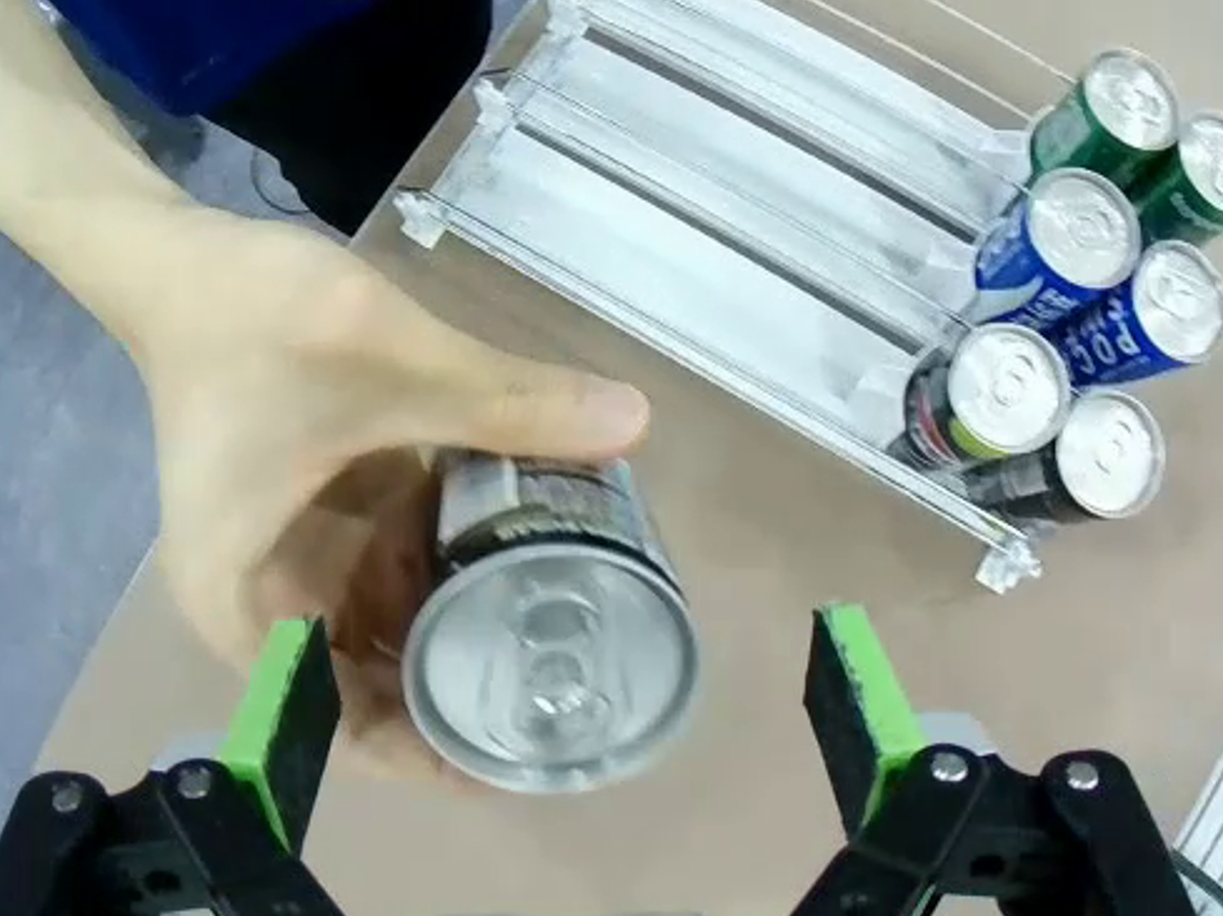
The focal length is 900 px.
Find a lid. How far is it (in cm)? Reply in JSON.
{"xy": [551, 659], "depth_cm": 17.1}
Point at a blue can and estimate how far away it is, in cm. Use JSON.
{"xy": [1061, 246], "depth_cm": 32.2}
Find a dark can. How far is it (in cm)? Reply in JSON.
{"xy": [1101, 471], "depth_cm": 31.6}
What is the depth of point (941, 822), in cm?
8.3
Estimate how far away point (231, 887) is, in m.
0.077
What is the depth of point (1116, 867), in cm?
7.0
